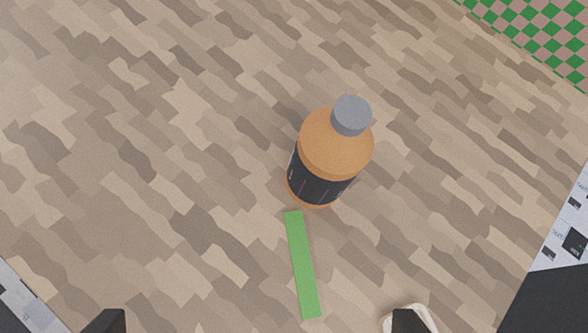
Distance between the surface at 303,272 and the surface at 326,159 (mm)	136 millimeters
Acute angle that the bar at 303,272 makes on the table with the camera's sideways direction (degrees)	79°
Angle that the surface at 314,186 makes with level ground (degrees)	90°
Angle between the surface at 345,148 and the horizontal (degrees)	57°
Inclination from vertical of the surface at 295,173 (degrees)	0°
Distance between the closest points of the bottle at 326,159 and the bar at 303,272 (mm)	6 millimeters
